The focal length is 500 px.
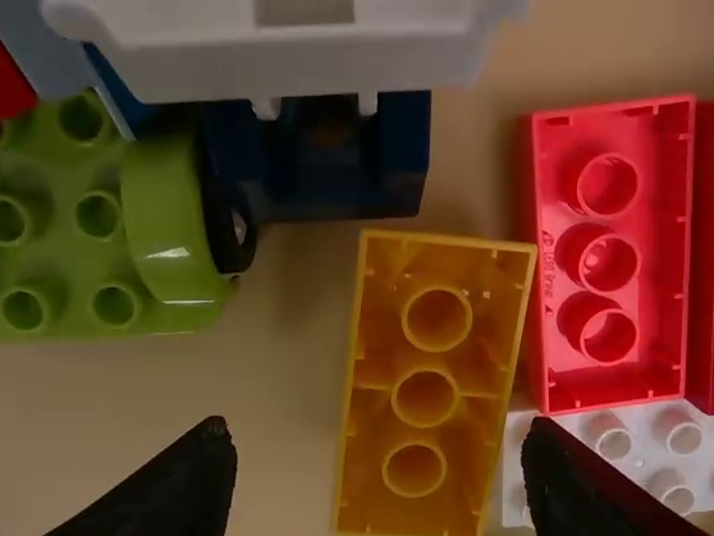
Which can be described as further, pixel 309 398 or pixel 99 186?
pixel 309 398

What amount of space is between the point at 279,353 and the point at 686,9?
0.114 metres

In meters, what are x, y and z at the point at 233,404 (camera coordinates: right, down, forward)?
(-0.030, 0.033, 0.122)

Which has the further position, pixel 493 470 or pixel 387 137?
pixel 493 470

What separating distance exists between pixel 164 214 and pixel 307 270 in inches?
1.59

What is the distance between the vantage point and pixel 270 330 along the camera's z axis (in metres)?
0.117

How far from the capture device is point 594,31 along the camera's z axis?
99mm

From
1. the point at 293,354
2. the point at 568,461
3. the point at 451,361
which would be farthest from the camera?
the point at 293,354

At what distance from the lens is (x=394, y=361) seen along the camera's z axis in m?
0.097

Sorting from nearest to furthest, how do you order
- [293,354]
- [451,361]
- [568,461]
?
[568,461], [451,361], [293,354]

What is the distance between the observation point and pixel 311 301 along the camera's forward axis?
0.377ft

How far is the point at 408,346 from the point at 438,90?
0.053 meters

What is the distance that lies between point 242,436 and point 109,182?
0.069 meters

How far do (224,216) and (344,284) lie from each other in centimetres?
3.7

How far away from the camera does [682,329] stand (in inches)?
4.04

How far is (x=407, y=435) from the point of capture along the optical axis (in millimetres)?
99

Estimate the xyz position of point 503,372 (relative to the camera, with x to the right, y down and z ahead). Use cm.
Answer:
(2.8, 2.0, 9.5)

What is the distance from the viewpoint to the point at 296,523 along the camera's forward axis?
13.0 centimetres

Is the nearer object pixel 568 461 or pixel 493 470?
pixel 568 461

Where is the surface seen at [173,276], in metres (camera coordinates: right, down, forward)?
(-0.030, 0.001, 0.084)

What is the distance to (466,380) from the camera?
0.096 metres

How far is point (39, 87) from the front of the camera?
0.063m

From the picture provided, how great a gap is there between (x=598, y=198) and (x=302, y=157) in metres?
0.063
